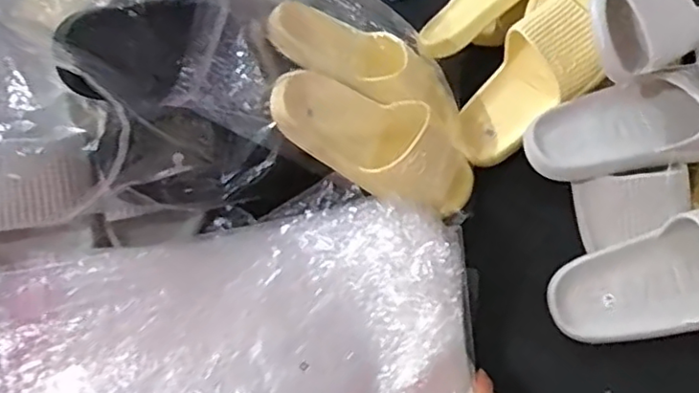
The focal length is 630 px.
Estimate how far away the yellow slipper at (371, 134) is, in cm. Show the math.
Opposite edges: (269, 110), (473, 174)
Physical size parallel to the image plane ≈ 22.0 cm
Apparent size = √((473 − 269)² + (174 − 110)²) = 214 px
Depth = focal length × physical size ÷ apparent size = 630 × 22.0 ÷ 214 = 64.8 cm
